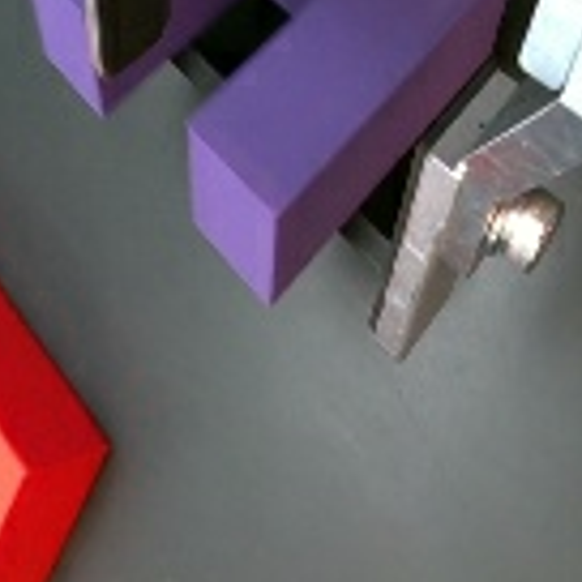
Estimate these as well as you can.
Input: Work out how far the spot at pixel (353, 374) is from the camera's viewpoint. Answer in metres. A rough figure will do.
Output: 0.24 metres
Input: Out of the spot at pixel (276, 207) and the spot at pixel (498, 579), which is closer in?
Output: the spot at pixel (276, 207)
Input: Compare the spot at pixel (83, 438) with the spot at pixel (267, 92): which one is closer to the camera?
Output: the spot at pixel (267, 92)
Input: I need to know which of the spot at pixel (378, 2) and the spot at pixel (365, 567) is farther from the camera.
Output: the spot at pixel (365, 567)
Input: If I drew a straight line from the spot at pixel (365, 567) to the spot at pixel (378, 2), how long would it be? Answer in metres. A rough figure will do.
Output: 0.14 metres
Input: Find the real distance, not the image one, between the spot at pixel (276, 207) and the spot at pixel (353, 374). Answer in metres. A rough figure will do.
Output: 0.10 metres
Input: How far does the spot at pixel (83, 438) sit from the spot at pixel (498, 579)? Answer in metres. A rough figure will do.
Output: 0.16 metres
